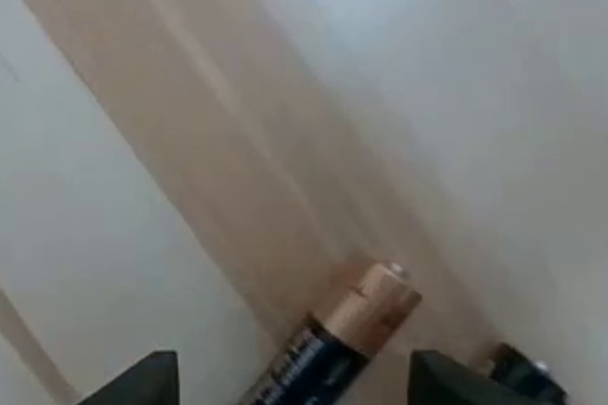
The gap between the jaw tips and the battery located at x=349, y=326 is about 0.013 m.
